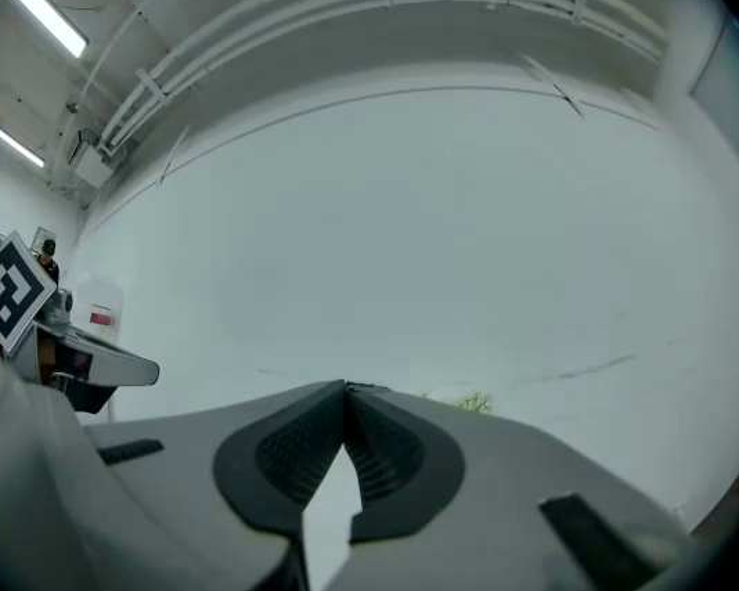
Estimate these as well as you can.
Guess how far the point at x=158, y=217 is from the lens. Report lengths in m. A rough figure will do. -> roughly 0.82m
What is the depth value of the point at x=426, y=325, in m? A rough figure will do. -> roughly 0.47m
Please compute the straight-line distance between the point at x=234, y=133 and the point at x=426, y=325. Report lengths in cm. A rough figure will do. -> roughly 141cm
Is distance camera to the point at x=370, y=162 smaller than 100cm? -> yes
